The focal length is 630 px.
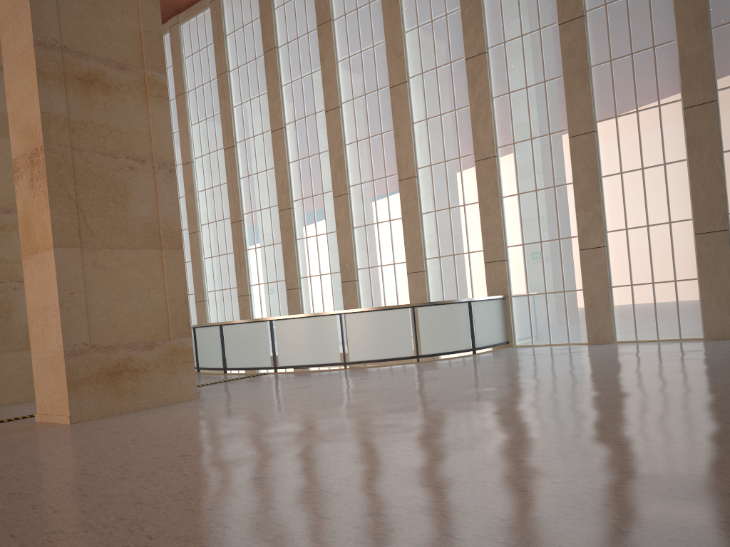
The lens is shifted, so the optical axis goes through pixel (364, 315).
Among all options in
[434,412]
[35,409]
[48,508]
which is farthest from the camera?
[35,409]

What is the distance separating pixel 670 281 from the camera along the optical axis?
1809cm

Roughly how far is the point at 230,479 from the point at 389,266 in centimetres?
1811

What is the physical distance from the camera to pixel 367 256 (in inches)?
987

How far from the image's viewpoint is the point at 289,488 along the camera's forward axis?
627cm

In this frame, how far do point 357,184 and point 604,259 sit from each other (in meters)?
10.3

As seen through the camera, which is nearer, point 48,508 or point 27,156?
point 48,508

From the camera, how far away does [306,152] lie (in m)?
26.8

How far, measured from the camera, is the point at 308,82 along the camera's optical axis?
2647 centimetres

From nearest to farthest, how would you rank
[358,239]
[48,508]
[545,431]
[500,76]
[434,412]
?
[48,508] → [545,431] → [434,412] → [500,76] → [358,239]

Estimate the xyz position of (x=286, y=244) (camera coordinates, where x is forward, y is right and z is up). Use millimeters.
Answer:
(27709, -3460, 3085)

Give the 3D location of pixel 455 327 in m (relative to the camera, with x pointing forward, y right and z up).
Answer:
(19.25, 2.77, -0.40)

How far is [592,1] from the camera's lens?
62.3ft

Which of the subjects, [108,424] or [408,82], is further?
[408,82]

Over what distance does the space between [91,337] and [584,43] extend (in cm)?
1620

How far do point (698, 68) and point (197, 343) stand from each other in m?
17.9

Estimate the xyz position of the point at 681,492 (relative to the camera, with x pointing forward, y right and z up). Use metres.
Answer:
(5.05, 2.53, -1.42)

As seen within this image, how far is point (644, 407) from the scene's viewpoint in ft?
28.4

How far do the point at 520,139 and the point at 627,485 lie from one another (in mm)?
17204

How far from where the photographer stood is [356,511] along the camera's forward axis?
5335 millimetres

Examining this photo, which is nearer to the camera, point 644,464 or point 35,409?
point 644,464

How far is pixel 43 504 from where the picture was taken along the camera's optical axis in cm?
654

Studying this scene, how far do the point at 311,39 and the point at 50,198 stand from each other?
55.6 feet
